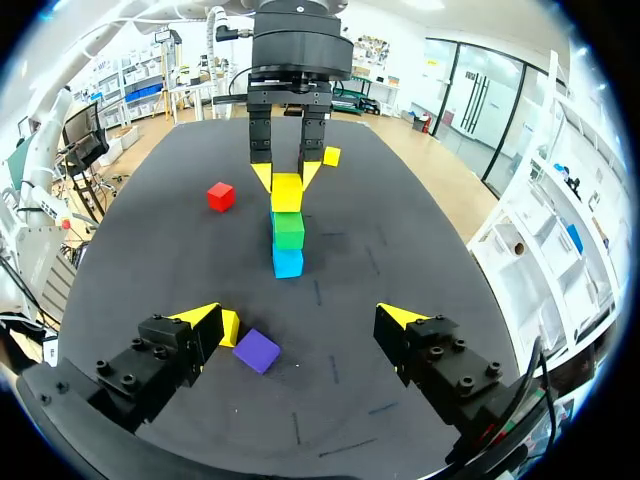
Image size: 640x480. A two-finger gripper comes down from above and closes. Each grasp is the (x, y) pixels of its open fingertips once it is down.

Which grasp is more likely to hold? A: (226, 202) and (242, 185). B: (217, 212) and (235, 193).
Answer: B

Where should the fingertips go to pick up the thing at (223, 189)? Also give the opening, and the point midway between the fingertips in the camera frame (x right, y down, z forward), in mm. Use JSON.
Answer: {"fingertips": [[204, 199], [231, 211]], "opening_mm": 60, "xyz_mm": [-136, -43, 300]}

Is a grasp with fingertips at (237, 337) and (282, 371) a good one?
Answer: No

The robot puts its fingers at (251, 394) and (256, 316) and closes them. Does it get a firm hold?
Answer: Yes

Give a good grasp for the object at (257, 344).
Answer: [[241, 374], [274, 333]]

